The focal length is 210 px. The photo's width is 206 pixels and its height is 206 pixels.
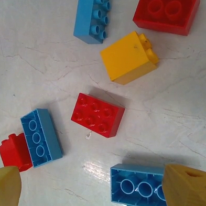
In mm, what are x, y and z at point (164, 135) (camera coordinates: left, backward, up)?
(-57, -197, -30)

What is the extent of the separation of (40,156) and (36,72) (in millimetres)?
112

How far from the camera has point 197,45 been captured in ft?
0.617

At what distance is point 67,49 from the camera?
0.831 feet

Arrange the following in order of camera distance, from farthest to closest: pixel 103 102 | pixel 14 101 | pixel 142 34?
pixel 14 101
pixel 103 102
pixel 142 34

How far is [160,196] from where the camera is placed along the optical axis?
0.175 meters

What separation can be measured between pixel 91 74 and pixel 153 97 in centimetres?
7.5

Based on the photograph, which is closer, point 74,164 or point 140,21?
point 140,21

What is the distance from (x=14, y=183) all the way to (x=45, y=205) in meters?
0.198

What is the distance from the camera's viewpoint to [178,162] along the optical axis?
0.626 feet

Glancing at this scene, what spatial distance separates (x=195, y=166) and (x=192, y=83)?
73mm

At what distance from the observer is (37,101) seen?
0.271 metres

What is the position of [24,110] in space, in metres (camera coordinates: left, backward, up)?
(0.110, -0.282, -0.010)

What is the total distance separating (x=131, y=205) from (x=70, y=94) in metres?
0.135

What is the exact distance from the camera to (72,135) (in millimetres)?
244

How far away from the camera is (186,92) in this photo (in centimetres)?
19.0

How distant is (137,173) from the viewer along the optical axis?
0.190 metres

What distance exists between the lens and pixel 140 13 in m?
0.190

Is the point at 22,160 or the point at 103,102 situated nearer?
the point at 103,102

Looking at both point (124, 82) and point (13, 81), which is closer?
point (124, 82)

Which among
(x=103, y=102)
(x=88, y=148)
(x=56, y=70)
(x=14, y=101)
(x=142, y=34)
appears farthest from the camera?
(x=14, y=101)

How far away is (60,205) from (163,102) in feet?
0.567

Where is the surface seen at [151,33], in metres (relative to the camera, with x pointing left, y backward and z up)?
(-0.048, -0.207, 0.069)
